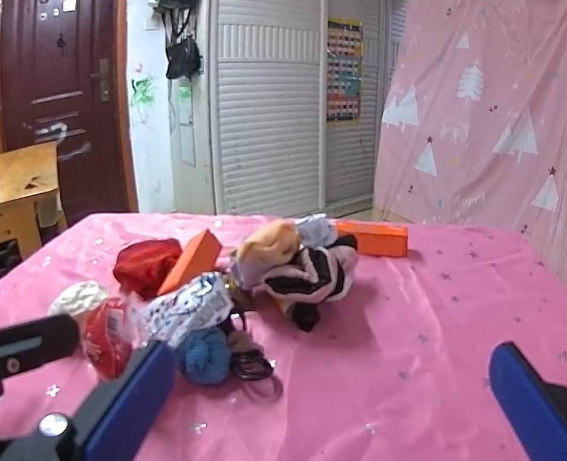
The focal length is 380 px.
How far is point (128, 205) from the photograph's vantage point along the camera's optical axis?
2322mm

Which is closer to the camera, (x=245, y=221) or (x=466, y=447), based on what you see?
(x=466, y=447)

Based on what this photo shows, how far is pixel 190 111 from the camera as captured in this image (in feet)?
6.437

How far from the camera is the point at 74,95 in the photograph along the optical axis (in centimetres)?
193.0

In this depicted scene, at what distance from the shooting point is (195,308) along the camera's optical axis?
223 mm

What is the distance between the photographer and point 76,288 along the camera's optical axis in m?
0.255

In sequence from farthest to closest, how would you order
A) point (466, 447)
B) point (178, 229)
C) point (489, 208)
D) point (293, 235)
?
point (489, 208) > point (178, 229) > point (293, 235) > point (466, 447)

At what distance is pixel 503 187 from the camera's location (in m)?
1.371

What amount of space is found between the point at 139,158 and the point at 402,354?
92.31 inches

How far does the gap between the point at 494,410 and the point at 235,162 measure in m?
1.925

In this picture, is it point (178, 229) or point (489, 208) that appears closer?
point (178, 229)

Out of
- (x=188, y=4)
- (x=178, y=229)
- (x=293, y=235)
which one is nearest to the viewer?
(x=293, y=235)

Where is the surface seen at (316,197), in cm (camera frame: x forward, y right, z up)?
(240.9, 20.6, 20.9)

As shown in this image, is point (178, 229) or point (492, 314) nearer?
point (492, 314)

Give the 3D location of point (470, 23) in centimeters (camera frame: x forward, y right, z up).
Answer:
(138.6, 81.8, 96.2)

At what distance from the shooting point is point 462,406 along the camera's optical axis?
0.596 ft

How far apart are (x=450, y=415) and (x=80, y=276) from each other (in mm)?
340

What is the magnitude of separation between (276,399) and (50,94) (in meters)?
2.334

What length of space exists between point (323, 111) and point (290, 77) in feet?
1.071

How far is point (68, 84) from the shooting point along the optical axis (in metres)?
1.886

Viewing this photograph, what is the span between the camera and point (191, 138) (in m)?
2.040

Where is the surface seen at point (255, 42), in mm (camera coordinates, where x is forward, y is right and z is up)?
(1830, -169, 992)

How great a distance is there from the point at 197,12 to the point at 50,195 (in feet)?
4.551
